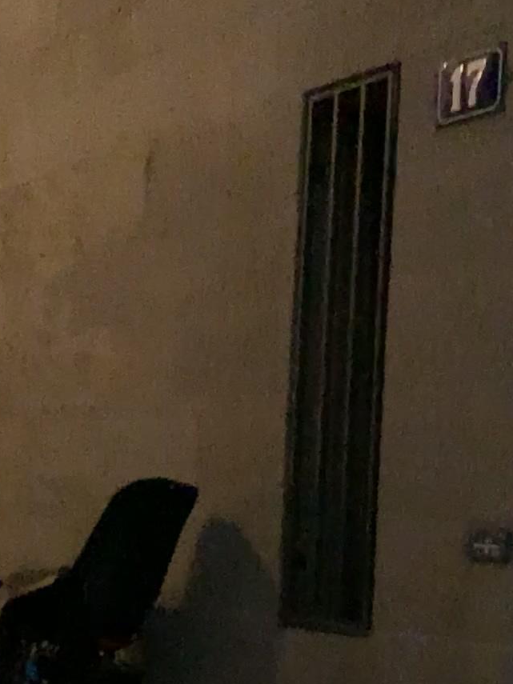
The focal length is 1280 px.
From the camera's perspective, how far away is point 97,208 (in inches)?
165

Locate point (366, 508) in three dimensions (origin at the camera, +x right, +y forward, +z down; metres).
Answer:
(0.27, 3.13, 0.41)

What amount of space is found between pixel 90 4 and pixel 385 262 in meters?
1.74

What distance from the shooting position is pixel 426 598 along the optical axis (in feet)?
9.55

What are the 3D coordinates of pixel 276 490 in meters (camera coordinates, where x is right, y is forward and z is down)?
(0.06, 3.44, 0.40)

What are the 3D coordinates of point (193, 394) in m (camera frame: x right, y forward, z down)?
(-0.18, 3.71, 0.15)

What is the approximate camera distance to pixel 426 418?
2977 mm

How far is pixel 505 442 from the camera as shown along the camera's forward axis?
9.30ft

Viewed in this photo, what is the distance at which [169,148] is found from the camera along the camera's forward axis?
3929 millimetres

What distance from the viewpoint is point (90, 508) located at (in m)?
4.08

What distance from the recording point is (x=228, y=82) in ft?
12.3

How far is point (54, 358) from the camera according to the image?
4.30 metres

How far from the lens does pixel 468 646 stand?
9.15 ft
